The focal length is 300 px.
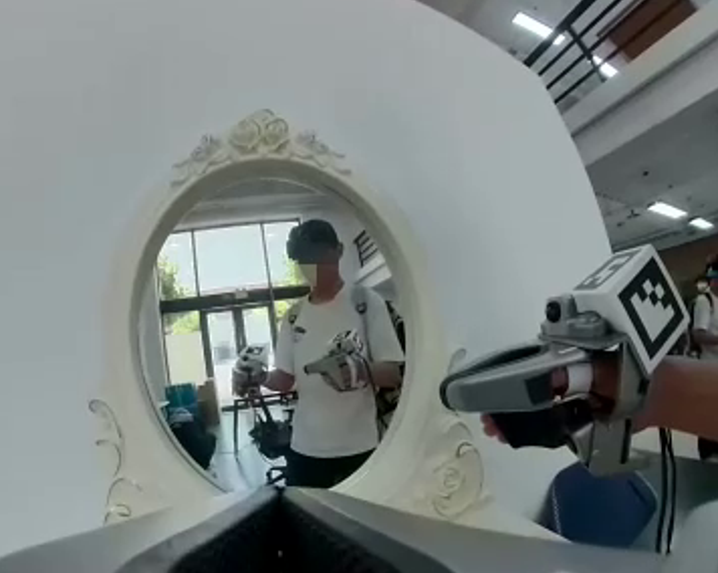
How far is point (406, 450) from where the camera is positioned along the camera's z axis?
1.544ft

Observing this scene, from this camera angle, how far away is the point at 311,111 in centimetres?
55.0

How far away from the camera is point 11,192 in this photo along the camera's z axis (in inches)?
12.79

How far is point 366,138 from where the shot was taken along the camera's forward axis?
0.584 metres

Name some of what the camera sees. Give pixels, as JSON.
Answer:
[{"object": "mirror", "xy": [273, 339]}]

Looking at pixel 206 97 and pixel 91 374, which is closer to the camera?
pixel 91 374

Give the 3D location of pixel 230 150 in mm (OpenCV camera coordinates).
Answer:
(-196, -231, 460)

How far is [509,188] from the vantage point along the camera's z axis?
73.3 centimetres

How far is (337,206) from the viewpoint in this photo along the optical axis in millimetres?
560

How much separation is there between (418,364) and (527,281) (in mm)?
349

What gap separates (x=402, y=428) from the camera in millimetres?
491

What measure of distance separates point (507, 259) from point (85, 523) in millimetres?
935

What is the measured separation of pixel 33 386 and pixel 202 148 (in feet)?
1.556

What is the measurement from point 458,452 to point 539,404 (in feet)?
1.158

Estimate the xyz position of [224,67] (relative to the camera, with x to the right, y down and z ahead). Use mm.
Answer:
(-232, -446, 515)

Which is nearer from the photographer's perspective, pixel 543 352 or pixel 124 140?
pixel 543 352

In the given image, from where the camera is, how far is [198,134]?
1.490 feet

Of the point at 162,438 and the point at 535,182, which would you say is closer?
the point at 162,438
